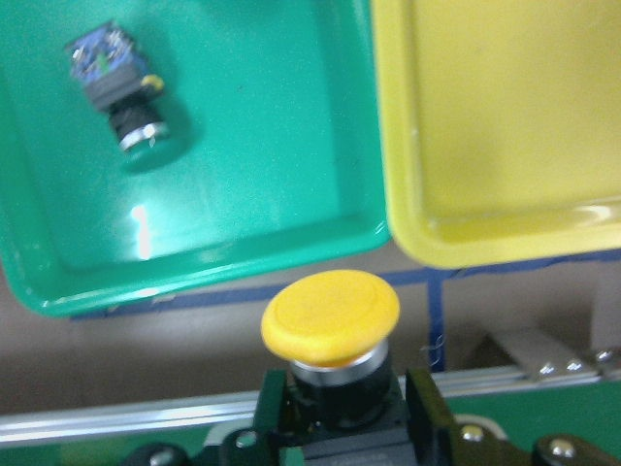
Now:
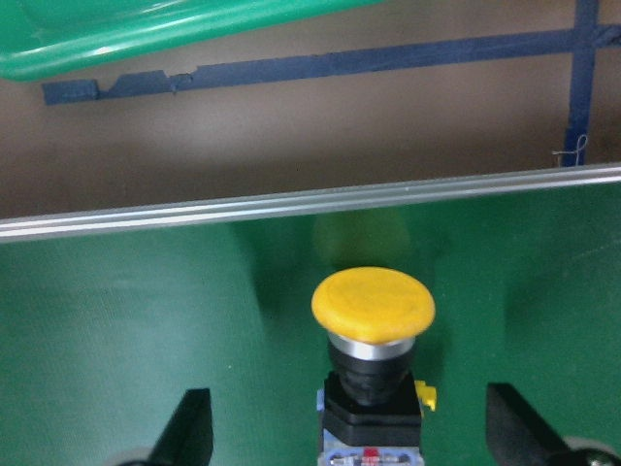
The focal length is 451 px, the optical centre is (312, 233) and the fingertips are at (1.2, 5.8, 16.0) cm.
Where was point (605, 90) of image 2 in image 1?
[452, 307]
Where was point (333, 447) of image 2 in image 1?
out of view
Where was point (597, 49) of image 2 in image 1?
[441, 282]
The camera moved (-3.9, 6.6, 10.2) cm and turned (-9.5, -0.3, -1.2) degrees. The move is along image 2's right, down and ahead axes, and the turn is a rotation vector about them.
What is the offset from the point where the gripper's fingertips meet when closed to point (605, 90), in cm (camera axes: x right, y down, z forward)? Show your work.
Match in image 1: (452, 307)
Lens distortion: small
With the camera's turn undone = (452, 307) rotated by (9.5, 0.3, 1.2) degrees = (452, 235)
Disparity in x = 452 - 605 = -153 px
Pixels from centre = 452 - 312 = 140 px
Depth = (focal length · move right - pixels from centre · move ahead) / disparity = (451 · (-3.9) - 140 · 10.2) / (-153) = (-1758.9 - 1428) / (-153) = -3186.9 / (-153) = 20.8 cm
Right of the camera = (x - centre x) · depth / focal length = (605 - 312) · 20.8 / 451 = 13.5 cm
Down from the camera = (y - centre y) · depth / focal length = (90 - 233) · 20.8 / 451 = -6.6 cm
Offset = (right, down, depth) - fingertips = (13.5, -6.6, 20.8) - (1.2, 5.8, 16.0) = (12.3, -12.4, 4.8) cm
Is that point where the fingertips would close? no
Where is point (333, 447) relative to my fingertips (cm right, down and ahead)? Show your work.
Match in image 1: out of view, so can't triangulate
Depth by eye ≈ 15.8 cm
Right of the camera = (x - centre x) · depth / focal length = (333 - 312) · 15.8 / 451 = 0.7 cm
Down from the camera = (y - centre y) · depth / focal length = (447 - 233) · 15.8 / 451 = 7.5 cm
Offset = (right, down, depth) - fingertips = (0.7, 7.5, 15.8) - (1.2, 5.8, 16.0) = (-0.5, 1.7, -0.2) cm
Is that point where the fingertips would close? maybe
